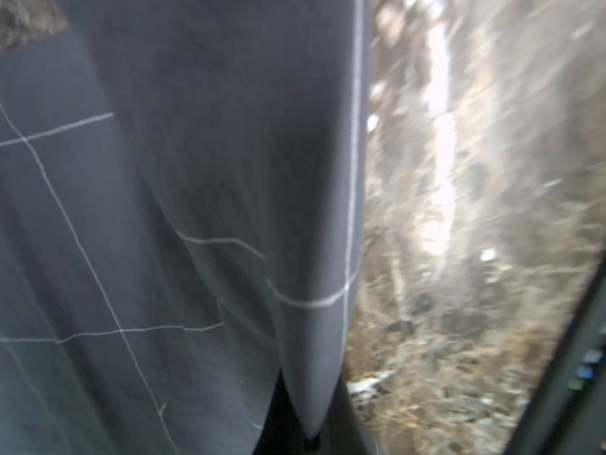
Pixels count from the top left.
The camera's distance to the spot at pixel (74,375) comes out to 156 mm.
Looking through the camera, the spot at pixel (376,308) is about 124 mm away.
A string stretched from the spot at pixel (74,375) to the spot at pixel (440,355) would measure 197 mm.
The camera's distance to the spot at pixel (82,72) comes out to 96 mm.
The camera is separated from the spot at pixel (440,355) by 127 mm.
